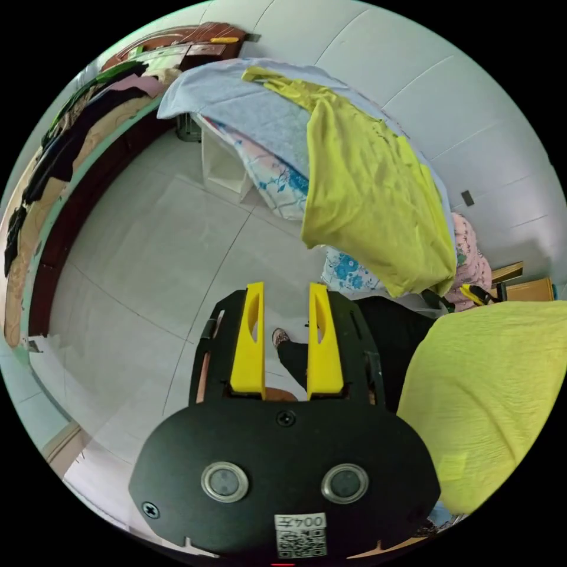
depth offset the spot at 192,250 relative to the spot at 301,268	-0.257 metres
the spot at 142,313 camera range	0.904 metres
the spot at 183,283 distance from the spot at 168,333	0.377 metres
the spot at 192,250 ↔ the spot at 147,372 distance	0.980 metres
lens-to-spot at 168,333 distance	0.969 metres
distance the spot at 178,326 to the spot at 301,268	1.012 metres
